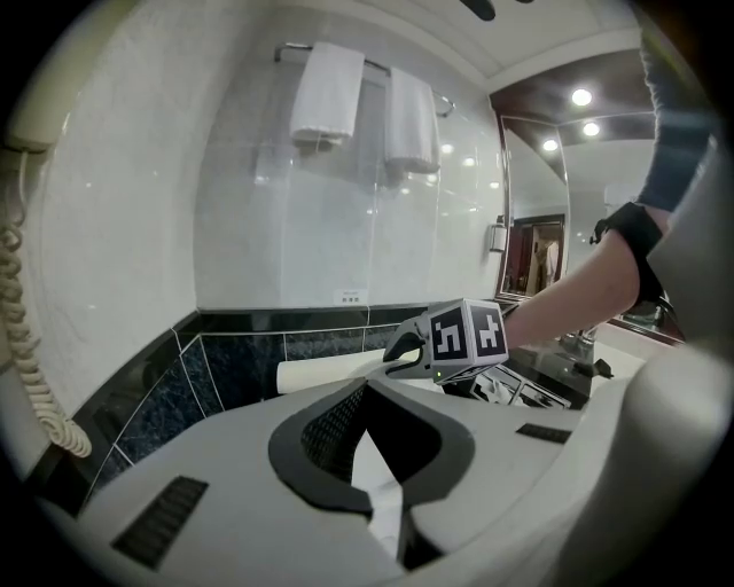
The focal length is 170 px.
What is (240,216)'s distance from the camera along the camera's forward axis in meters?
0.328

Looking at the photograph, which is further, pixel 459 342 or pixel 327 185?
pixel 327 185

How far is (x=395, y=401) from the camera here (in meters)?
0.078

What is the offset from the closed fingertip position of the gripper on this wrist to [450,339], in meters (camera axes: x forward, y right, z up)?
(0.053, 0.078, 0.004)

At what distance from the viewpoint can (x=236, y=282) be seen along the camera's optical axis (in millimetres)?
357

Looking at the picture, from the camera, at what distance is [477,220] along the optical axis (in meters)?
0.607

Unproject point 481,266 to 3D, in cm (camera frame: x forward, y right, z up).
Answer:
(66.9, 50.3, 10.9)

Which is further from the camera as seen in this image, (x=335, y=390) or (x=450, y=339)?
(x=450, y=339)

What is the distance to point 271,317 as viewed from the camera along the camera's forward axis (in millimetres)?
404

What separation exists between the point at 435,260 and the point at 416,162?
31.3cm

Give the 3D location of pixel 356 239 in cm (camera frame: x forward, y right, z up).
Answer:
(44.3, -2.4, 13.8)

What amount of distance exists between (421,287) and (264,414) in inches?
21.92

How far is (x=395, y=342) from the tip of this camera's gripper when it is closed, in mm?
190

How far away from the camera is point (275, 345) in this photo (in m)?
0.424

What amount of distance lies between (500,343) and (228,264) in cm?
50.8

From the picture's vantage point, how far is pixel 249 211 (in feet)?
1.093

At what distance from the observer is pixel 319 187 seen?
1.243 ft

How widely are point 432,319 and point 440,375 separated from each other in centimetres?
6.5

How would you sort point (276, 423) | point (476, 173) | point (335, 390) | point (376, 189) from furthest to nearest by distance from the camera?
point (476, 173)
point (376, 189)
point (335, 390)
point (276, 423)

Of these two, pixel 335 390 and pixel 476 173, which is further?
pixel 476 173

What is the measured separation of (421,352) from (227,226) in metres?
0.470

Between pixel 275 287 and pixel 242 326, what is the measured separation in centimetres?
13.5

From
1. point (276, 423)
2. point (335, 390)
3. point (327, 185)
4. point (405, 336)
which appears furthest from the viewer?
point (327, 185)

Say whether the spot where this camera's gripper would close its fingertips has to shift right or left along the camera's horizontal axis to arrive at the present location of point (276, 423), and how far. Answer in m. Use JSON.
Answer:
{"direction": "left", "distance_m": 0.043}

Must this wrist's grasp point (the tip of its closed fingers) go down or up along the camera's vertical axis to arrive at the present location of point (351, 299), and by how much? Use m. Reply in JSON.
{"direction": "up", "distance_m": 0.031}

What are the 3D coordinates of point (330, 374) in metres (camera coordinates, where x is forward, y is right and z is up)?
(0.414, -0.087, -0.211)

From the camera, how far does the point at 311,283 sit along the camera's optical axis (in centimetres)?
42.6
